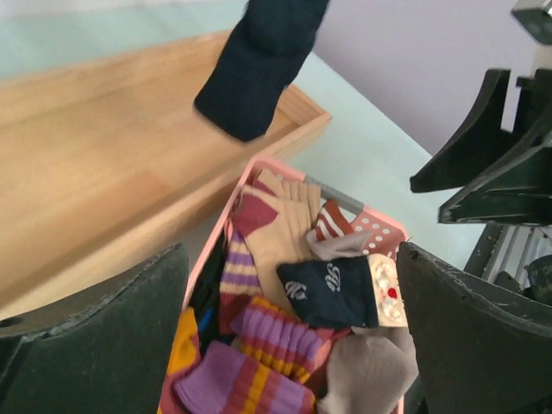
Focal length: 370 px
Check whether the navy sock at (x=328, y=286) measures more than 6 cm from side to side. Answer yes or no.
Yes
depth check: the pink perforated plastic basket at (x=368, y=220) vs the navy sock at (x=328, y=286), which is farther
pink perforated plastic basket
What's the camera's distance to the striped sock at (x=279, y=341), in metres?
0.318
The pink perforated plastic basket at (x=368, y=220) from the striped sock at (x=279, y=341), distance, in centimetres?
19.5
